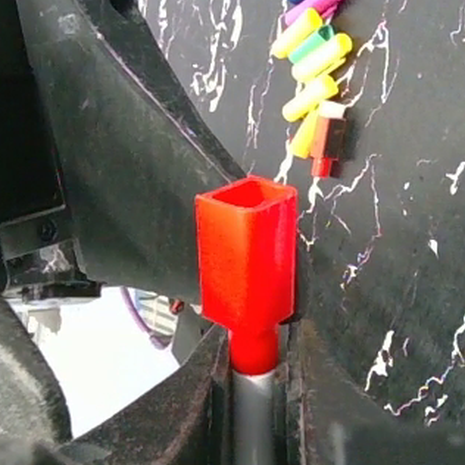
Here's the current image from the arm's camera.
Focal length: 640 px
What's the physical length of the red pen cap @ (246,211)?
(A) 3.3 cm
(B) 1.5 cm
(C) 2.2 cm
A
the red pen cap @ (246,211) how wide
(A) 3.1 cm
(B) 1.6 cm
B
